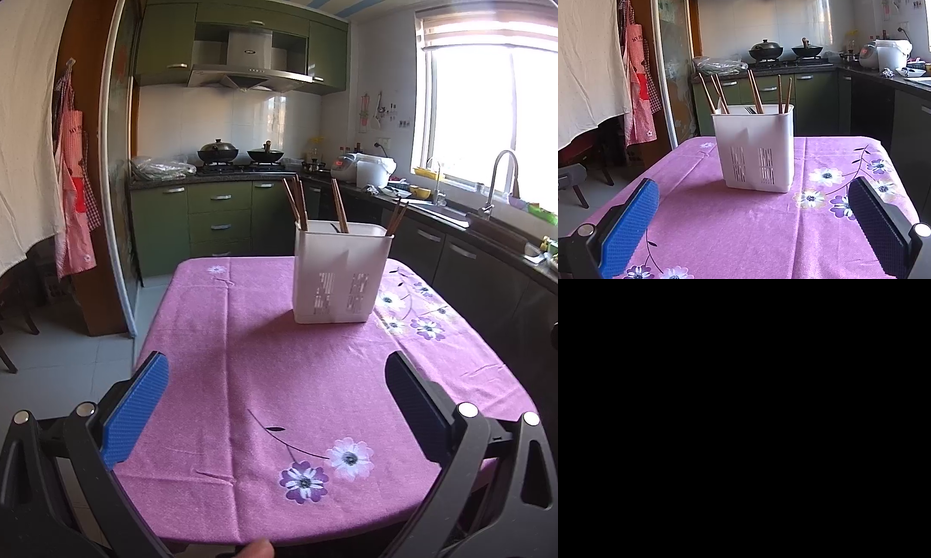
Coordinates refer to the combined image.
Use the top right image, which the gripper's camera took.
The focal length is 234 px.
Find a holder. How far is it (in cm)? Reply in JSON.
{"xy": [755, 146], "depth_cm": 40.3}
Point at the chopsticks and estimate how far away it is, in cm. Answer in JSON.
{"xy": [755, 91], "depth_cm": 43.7}
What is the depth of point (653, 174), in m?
0.533
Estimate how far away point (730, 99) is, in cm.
198.0
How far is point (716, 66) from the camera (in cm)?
196.2
